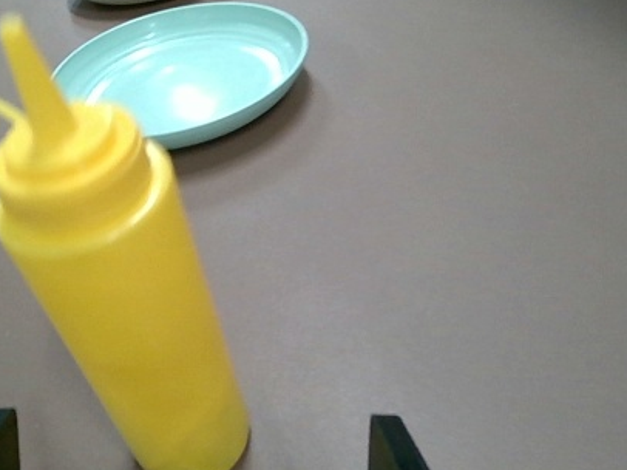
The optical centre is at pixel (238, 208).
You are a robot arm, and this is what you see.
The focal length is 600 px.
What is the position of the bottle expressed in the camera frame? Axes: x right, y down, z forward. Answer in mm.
(-34, 5, 138)

